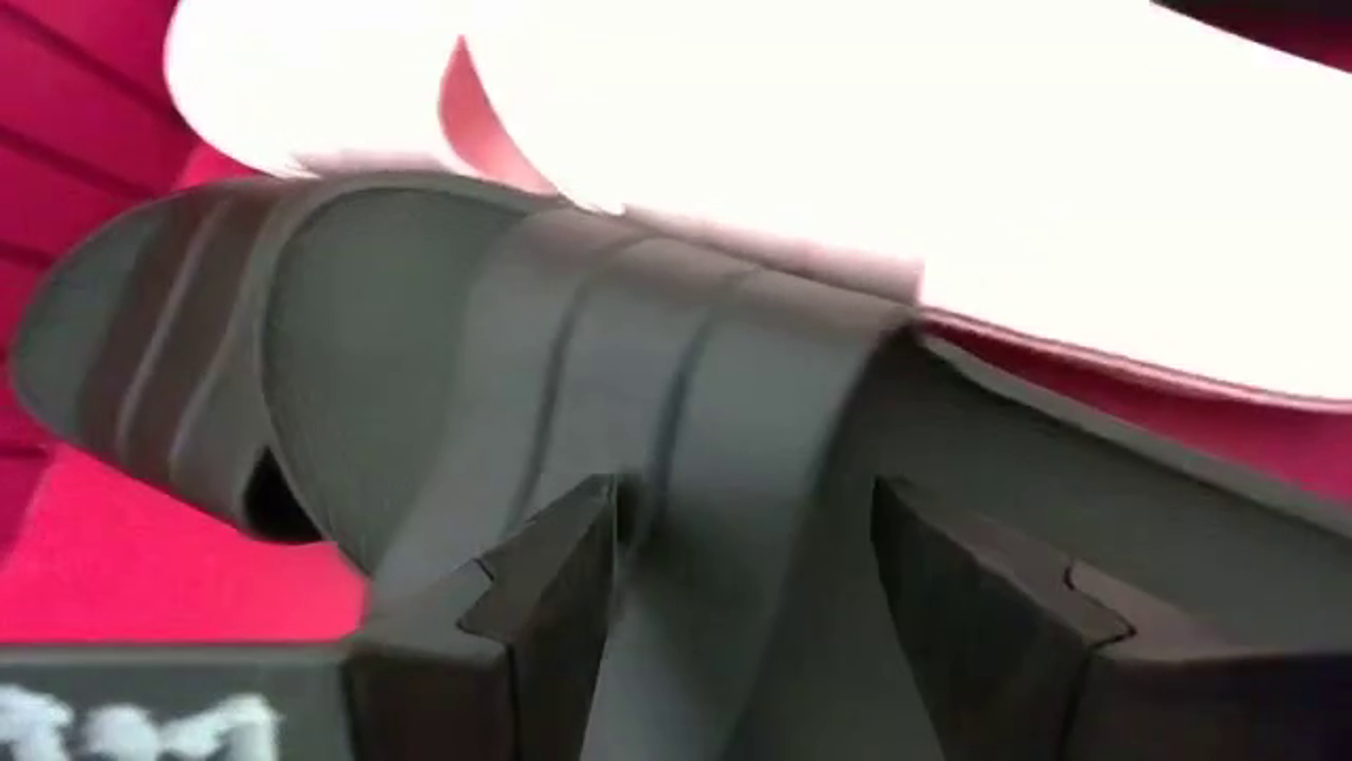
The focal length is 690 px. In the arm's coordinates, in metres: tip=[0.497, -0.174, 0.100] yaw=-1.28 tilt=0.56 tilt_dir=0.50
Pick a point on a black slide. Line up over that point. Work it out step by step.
Black slide: at (410, 362)
Going straight down, the gripper lands at: (745, 499)
Offset right in the picture ≈ -0.068 m
Offset up in the picture ≈ 0.028 m
Picture right, in the arm's axes = (cos(yaw), sin(yaw)) = (cos(-1.28), sin(-1.28)) = (0.287, -0.958)
Picture up, in the arm's axes = (-sin(yaw), cos(yaw)) = (0.958, 0.287)
Move = offset right × picture right + offset up × picture up = -0.068 × (0.287, -0.958) + 0.028 × (0.958, 0.287) = (0.007, 0.073) m
Goal = tip + move = (0.497, -0.174) + (0.007, 0.073) = (0.504, -0.101) m
Distance to move = √(0.007² + 0.073²) = 0.073 m
Lined up already (within 0.02 m)? 0.073 ≥ 0.02, so no
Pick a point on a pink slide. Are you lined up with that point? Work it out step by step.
Pink slide: at (123, 569)
Going straight down, the gripper lands at: (745, 499)
Offset right in the picture ≈ -0.191 m
Offset up in the picture ≈ -0.020 m
Picture right, in the arm's axes = (cos(yaw), sin(yaw)) = (cos(-1.28), sin(-1.28)) = (0.287, -0.958)
Picture up, in the arm's axes = (-sin(yaw), cos(yaw)) = (0.958, 0.287)
Move = offset right × picture right + offset up × picture up = -0.191 × (0.287, -0.958) + (-0.020) × (0.958, 0.287) = (-0.074, 0.177) m
Goal = tip + move = (0.497, -0.174) + (-0.074, 0.177) = (0.423, 0.003) m
Distance to move = √((-0.074)² + 0.177²) = 0.192 m
Lined up (within 0.02 m)? 0.192 ≥ 0.02, so no
